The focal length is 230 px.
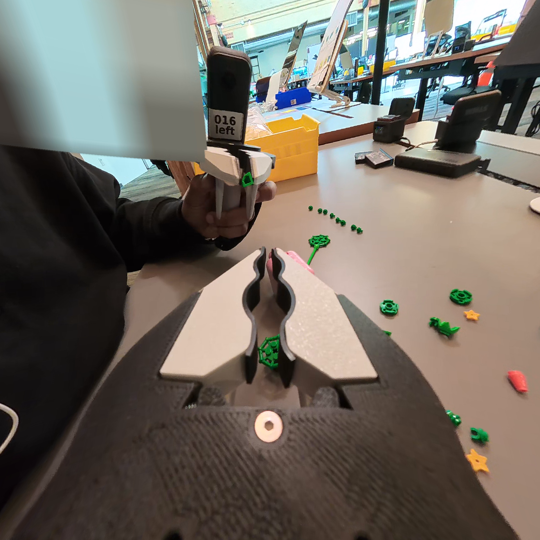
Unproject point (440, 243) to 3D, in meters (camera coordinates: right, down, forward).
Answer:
(0.203, -0.031, 0.271)

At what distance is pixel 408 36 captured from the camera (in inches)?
184.26

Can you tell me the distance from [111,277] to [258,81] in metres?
2.76

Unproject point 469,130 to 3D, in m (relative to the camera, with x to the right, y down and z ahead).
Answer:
(0.419, -0.293, 0.477)

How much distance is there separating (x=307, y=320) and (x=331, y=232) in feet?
0.90

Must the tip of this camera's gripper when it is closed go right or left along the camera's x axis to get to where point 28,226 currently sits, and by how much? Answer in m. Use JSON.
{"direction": "left", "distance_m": 0.241}

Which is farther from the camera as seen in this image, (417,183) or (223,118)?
(417,183)

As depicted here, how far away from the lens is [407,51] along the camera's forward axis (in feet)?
15.25

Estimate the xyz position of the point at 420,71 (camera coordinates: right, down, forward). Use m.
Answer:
(1.464, -1.936, 2.210)

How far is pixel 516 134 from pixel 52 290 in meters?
3.44

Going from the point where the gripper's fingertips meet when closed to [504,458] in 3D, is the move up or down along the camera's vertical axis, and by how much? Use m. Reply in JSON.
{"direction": "down", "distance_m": 0.119}

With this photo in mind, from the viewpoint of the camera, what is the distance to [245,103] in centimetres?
25.3

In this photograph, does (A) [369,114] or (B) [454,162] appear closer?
(B) [454,162]

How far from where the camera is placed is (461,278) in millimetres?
226

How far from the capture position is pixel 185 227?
1.069 ft

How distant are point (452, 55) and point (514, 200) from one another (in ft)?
7.52

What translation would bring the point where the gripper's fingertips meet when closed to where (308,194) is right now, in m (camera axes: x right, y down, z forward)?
(0.078, -0.138, 0.304)

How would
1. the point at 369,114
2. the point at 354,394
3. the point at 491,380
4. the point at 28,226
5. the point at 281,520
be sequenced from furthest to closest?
the point at 369,114
the point at 28,226
the point at 491,380
the point at 354,394
the point at 281,520

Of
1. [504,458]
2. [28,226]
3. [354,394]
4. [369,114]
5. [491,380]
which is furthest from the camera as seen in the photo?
[369,114]

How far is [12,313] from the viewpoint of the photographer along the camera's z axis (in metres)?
0.19

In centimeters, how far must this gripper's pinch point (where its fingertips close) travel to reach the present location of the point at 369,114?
96.6

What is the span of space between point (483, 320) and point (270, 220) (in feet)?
1.01

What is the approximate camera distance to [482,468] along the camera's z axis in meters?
0.12

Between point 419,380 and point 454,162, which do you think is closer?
point 419,380

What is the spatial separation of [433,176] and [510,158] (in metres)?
0.14

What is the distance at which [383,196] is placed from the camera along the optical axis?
389 millimetres

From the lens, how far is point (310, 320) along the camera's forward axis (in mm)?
82
